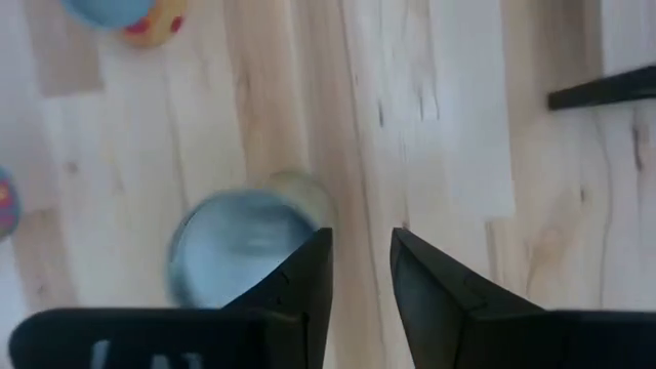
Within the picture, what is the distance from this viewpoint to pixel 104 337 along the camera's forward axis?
0.107 feet

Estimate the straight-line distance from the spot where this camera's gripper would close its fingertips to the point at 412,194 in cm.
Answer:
12.1

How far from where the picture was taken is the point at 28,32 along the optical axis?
8.72 inches

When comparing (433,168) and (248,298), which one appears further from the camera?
(433,168)

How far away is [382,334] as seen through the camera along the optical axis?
0.763ft

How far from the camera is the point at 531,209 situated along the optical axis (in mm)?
220

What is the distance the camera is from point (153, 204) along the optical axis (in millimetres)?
229

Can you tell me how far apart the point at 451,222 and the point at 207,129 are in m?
0.176

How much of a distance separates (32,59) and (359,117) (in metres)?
0.226

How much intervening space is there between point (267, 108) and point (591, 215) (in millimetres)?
228

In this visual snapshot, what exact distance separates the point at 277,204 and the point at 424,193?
0.324 ft

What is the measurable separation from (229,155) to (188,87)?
53 mm

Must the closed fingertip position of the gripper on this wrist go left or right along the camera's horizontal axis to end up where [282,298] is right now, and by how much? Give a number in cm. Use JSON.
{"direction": "left", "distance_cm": 2.0}

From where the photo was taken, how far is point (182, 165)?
226 millimetres

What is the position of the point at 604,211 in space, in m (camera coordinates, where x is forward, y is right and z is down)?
(0.218, 0.179, 0.018)

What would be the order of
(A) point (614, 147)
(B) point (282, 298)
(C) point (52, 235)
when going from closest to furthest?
(B) point (282, 298) → (A) point (614, 147) → (C) point (52, 235)

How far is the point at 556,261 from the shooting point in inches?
8.78

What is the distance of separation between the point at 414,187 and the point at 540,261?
0.329 feet

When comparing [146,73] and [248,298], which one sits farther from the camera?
[146,73]

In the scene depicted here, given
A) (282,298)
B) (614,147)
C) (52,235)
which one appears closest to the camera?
(282,298)

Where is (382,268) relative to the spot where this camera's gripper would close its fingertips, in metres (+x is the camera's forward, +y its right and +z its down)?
(0.119, 0.023, 0.039)

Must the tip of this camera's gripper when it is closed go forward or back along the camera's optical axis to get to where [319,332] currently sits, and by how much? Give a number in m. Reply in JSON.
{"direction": "back", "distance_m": 0.036}

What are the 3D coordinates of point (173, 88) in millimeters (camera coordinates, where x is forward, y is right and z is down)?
(221, -108, -65)

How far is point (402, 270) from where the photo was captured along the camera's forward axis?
90 millimetres

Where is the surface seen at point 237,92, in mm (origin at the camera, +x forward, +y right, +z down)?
(220, -65, -61)

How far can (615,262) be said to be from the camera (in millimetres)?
221
